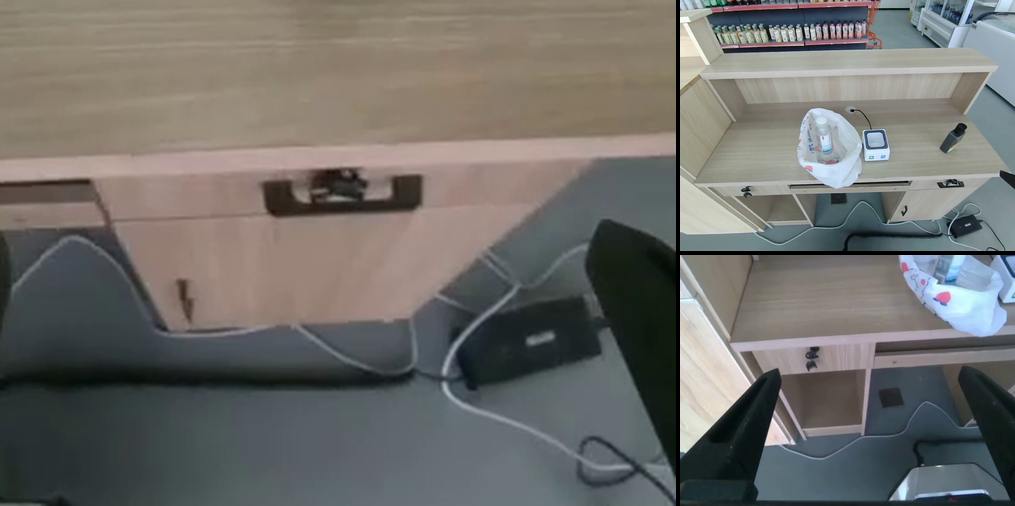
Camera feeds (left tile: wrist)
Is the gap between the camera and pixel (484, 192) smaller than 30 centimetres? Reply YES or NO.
NO

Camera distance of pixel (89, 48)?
Close to 41.2 centimetres.

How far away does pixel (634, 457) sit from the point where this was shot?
Around 115.5 centimetres.

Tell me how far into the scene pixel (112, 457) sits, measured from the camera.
Roughly 101.4 centimetres.

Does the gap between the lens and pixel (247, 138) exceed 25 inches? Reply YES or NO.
NO

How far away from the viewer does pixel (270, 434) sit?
It's 106.4 centimetres away.

